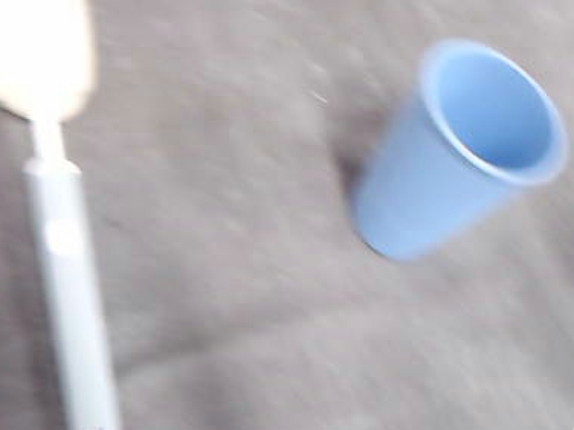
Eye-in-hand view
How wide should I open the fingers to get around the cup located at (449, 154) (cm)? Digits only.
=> 7.5
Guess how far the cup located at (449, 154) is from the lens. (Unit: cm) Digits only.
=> 33.5
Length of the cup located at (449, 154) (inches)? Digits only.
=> 4.6
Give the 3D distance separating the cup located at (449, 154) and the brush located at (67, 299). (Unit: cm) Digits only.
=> 18.9
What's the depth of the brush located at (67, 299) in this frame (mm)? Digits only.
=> 307
